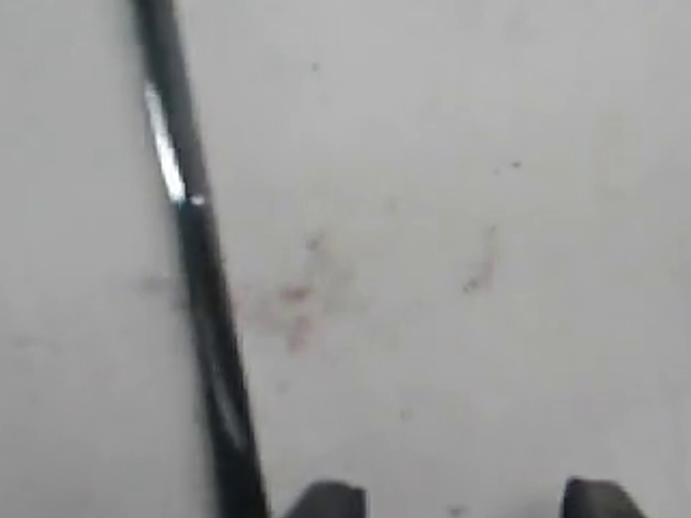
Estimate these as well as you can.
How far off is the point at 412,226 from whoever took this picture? around 4.8 in
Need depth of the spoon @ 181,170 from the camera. around 4.5 in
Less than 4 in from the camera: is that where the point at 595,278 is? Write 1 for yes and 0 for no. 0
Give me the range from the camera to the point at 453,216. around 4.8 in
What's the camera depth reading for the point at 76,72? around 4.3 in
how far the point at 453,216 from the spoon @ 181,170 around 1.2 in
